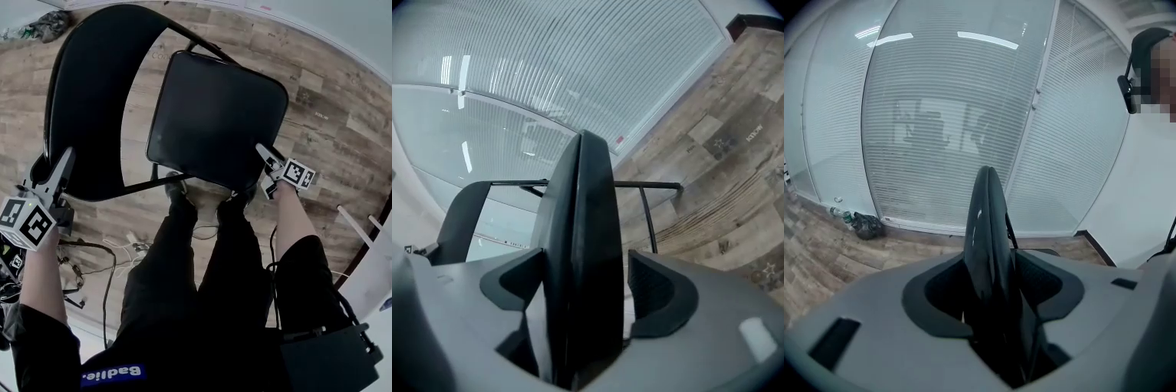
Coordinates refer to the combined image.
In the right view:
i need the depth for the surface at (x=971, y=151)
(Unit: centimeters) 69.0
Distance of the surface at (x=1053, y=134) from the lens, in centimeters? 63.5
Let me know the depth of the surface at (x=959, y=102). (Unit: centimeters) 54.4
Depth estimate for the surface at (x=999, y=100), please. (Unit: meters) 0.543
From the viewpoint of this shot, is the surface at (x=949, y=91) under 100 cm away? Yes
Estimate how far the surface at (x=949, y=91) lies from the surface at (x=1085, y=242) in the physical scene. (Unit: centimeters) 211.2
